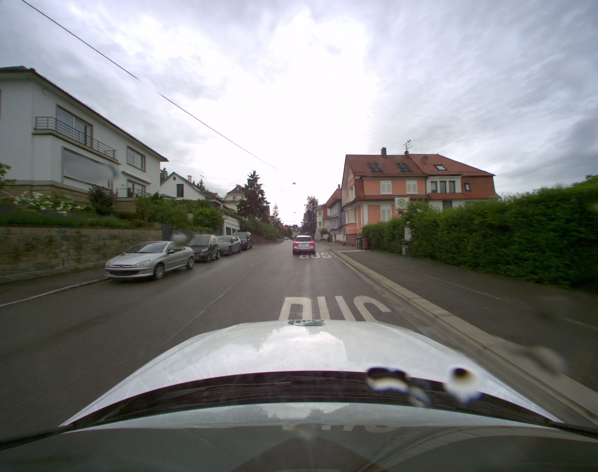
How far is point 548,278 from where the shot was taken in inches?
214

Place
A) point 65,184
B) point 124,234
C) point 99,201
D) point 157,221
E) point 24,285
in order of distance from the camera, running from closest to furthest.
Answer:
point 24,285, point 124,234, point 99,201, point 65,184, point 157,221

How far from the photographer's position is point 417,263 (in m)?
9.54

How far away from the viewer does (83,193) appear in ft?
49.7

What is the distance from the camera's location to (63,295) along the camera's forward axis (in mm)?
6035

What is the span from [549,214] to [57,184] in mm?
22398

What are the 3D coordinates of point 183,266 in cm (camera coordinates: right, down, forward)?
(-548, 144, 1024)

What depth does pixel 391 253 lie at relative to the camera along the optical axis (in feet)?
46.9

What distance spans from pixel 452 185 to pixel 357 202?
42.1 ft

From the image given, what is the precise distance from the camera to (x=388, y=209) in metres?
27.8

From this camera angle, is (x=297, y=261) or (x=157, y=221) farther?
(x=157, y=221)

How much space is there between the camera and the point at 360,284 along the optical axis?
679 centimetres

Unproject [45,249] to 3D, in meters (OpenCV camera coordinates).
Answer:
(-9.56, 0.53, 8.29)

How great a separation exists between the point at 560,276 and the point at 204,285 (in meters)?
9.16

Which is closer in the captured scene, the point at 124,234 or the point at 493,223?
the point at 493,223

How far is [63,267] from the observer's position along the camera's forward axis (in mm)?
8963

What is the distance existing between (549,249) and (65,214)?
1658 cm

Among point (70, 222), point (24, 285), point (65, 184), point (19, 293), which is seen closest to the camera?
point (19, 293)

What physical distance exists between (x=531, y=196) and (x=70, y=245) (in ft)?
52.0

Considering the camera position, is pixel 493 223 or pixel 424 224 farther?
pixel 424 224

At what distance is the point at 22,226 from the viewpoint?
7.64 m

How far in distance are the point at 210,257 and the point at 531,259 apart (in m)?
13.6

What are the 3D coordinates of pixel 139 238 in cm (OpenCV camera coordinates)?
(-986, 25, 1347)
